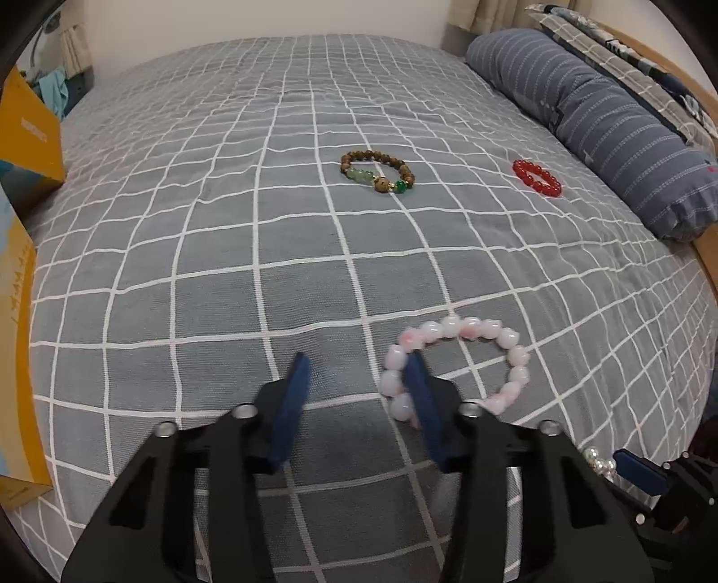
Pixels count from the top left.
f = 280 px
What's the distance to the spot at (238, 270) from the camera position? 0.138 meters
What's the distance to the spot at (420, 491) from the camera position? 0.092 meters
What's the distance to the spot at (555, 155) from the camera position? 0.375 meters
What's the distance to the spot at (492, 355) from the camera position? 0.134 meters
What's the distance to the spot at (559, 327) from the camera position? 0.150 meters
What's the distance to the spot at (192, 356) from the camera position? 0.113 meters
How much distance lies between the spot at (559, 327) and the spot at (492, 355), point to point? 0.067 meters
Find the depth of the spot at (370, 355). 0.126 meters
